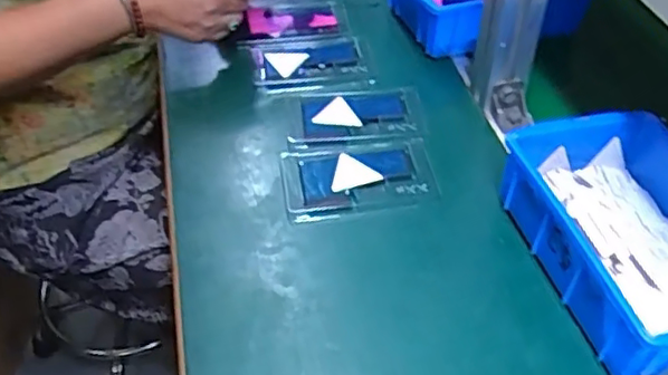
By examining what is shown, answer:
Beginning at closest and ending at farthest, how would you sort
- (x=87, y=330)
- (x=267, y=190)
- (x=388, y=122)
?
(x=267, y=190) < (x=388, y=122) < (x=87, y=330)

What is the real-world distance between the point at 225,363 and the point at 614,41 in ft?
1.81

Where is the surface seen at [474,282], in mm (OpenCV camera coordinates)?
(104, 71, 502)

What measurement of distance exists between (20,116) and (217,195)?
305 millimetres

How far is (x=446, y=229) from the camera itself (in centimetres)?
54.3

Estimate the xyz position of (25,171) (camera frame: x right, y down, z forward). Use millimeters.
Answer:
(-352, -18, 767)

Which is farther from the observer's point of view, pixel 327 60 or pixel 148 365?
pixel 148 365

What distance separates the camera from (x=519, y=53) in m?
0.60

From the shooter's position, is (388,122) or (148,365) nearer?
(388,122)

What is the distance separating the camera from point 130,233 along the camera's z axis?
786mm

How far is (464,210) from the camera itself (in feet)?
1.85

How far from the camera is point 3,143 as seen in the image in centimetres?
74.5

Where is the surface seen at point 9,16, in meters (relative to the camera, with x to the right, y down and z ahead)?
(-0.293, -0.155, 0.609)

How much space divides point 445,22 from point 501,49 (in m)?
0.09

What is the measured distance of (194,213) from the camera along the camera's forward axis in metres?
0.56

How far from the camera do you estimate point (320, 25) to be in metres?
0.73

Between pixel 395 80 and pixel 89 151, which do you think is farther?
pixel 89 151

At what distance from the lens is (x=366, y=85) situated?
2.197 feet

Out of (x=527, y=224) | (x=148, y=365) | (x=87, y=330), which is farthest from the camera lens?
(x=87, y=330)

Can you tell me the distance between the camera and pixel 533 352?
0.46 metres

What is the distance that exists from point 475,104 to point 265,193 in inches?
9.12

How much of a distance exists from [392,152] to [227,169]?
149mm

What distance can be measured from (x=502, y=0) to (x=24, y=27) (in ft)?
1.40
